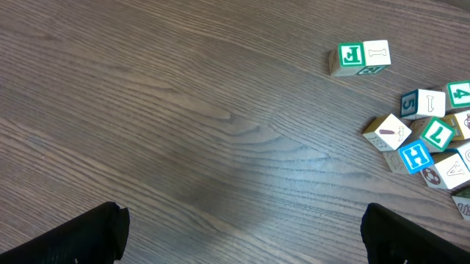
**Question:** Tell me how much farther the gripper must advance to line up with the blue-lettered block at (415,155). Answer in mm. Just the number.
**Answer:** 154

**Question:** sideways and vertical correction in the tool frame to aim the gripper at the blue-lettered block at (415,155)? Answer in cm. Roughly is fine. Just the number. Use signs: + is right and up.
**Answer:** (+20, -7)

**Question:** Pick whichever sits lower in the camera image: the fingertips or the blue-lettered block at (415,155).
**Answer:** the fingertips

